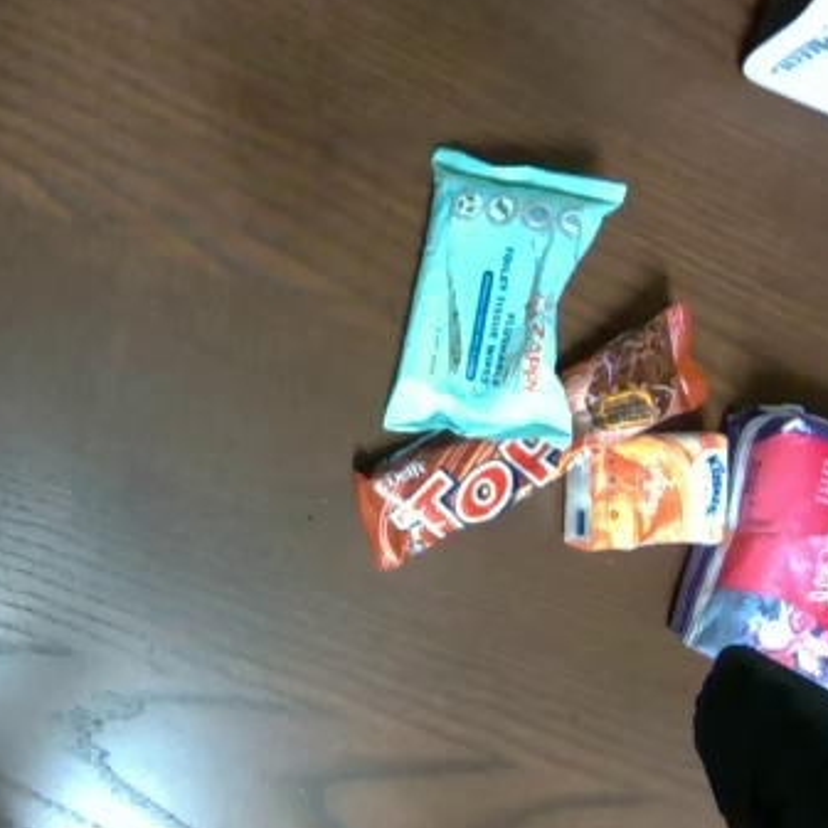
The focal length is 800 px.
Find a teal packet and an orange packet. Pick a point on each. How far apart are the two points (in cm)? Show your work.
Teal packet: pixel (518, 215), depth ~ 34.6 cm
Orange packet: pixel (649, 479), depth ~ 37.2 cm
Difference across the image ~ 13.5 cm
Depth difference = 37.2 - 34.6 = 2.6 cm
Distance = sqrt(difference across the image**2 + depth difference**2) = sqrt(13.5**2 + 2.6**2) = 13.7 cm
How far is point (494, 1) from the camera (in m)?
0.376
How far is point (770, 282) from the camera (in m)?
0.410
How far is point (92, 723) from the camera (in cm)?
36.5
